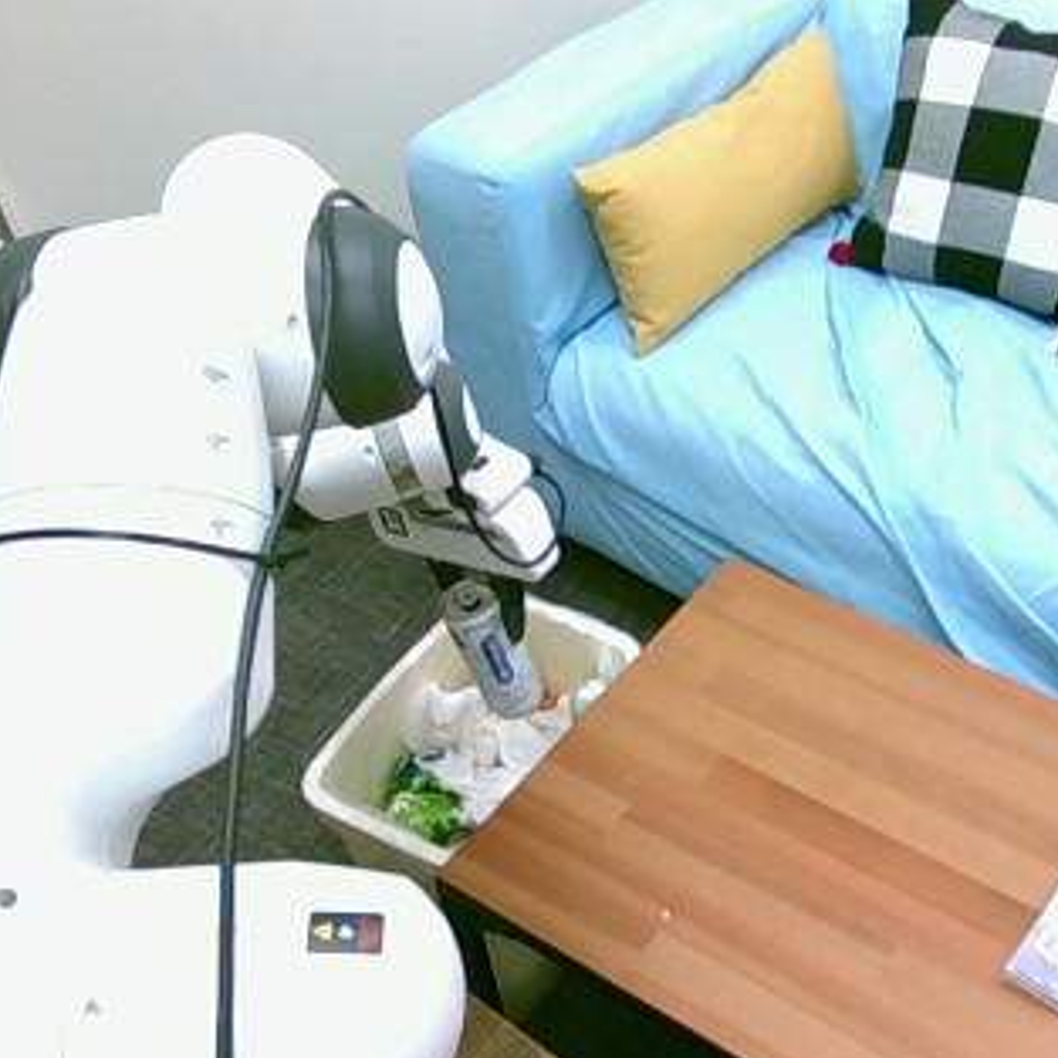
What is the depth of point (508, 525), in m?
1.132
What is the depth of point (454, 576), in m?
1.255
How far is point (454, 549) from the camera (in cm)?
120.7
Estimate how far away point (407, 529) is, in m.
1.228
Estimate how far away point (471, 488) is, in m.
1.117
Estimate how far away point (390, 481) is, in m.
1.021
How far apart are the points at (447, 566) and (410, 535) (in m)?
0.044
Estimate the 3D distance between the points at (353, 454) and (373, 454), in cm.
1.5
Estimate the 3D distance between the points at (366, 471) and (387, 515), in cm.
22.5
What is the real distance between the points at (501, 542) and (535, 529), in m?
0.032
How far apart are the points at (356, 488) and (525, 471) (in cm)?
17.4
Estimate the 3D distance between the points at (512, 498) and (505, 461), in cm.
3.2
